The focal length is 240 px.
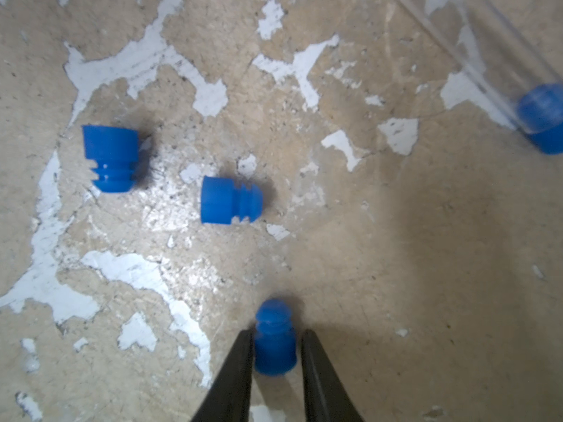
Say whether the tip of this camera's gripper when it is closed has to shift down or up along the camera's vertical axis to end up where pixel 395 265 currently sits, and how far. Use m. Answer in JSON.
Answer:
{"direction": "up", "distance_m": 0.030}

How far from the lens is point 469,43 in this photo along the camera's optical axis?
89 millimetres

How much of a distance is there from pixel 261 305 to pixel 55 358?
88mm

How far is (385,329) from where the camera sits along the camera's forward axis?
0.099m

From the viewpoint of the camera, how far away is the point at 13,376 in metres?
0.095

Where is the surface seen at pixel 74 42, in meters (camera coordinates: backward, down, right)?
(-0.085, -0.058, -0.076)

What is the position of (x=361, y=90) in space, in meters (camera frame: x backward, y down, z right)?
(-0.090, -0.043, 0.030)

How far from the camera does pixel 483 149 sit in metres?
0.094

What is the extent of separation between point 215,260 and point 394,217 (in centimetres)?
7.3

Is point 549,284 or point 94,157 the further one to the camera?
point 549,284

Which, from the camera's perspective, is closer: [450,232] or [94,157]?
[94,157]

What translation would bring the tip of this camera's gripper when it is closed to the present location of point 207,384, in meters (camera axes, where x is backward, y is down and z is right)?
(-0.003, 0.018, -0.029)

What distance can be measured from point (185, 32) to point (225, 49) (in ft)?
0.051

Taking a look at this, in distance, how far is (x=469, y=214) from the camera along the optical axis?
0.315ft

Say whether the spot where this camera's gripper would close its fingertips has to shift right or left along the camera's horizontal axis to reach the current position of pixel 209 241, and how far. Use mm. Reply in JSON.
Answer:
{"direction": "left", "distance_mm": 27}

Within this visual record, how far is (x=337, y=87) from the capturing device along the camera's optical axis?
90 mm

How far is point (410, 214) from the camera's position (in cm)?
9.5

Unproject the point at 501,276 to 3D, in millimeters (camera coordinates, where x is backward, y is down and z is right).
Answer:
(-99, 25, 90)

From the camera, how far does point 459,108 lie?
9.2 centimetres

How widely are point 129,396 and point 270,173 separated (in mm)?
105

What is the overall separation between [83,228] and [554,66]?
191 millimetres

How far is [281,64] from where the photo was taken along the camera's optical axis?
8.8cm

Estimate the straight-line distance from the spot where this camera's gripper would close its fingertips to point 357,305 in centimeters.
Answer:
3.6

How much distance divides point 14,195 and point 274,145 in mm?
103
